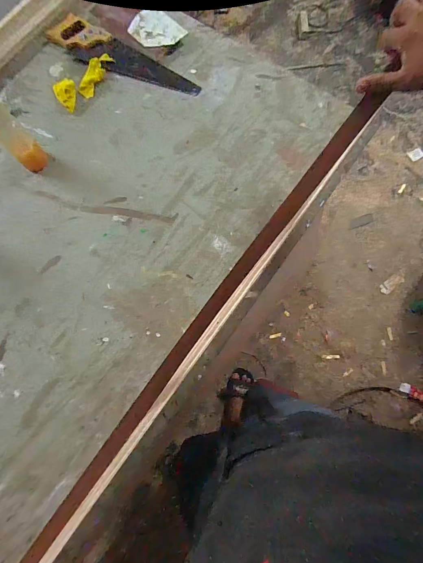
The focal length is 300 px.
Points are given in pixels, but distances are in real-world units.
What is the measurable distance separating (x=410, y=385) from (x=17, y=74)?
180.9 centimetres

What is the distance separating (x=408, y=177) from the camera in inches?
61.89

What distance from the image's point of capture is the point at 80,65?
73.6 cm

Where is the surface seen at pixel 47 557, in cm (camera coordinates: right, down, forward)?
(-25.9, 43.7, 46.6)

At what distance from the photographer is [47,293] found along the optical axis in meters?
0.63

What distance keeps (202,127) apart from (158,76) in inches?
7.21

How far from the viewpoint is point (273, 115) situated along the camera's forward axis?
2.324ft

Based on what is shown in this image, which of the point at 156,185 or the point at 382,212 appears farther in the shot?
the point at 382,212

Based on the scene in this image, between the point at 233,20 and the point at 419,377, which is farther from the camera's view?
the point at 233,20

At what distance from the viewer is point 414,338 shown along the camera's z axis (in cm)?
135.4

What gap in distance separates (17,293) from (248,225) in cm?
52.4

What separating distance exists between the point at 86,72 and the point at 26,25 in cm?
22.8

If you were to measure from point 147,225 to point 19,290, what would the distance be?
31.1 centimetres

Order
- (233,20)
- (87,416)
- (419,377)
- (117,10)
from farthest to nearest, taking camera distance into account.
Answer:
(233,20) > (419,377) > (117,10) > (87,416)

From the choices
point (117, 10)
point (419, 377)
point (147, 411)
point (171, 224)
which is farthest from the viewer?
point (419, 377)

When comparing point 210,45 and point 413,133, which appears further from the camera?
point 413,133

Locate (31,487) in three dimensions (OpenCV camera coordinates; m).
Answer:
(-0.330, 0.377, 0.540)

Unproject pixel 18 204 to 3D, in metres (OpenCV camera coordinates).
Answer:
(-0.447, -0.177, 0.683)

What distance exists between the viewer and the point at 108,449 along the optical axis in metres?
0.50

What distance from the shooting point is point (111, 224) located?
652mm

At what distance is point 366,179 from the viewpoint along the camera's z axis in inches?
61.81

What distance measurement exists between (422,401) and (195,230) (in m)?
1.34

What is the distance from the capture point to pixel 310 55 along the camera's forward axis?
5.952 ft
